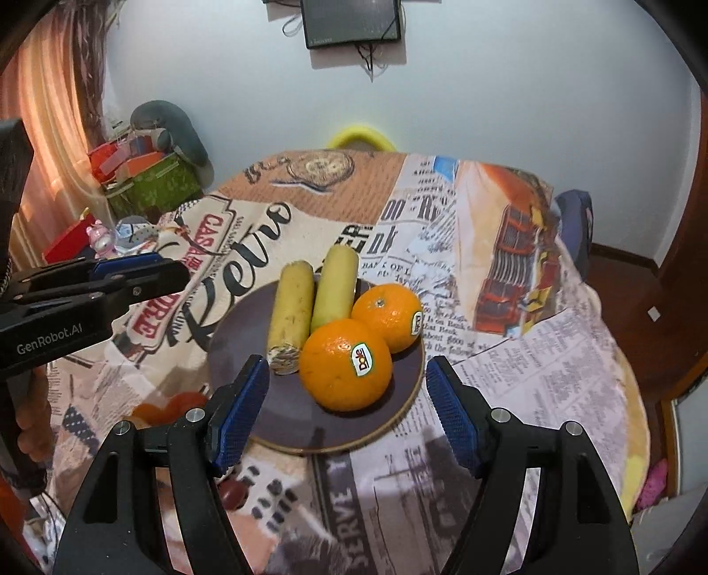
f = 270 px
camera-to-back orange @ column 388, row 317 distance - 22 centimeters
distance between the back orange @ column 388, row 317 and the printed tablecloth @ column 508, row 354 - 13 centimeters
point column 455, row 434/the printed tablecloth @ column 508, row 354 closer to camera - point column 455, row 434
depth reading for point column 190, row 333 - 27 centimeters
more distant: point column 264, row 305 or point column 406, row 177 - point column 406, row 177
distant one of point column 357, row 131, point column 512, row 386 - point column 357, row 131
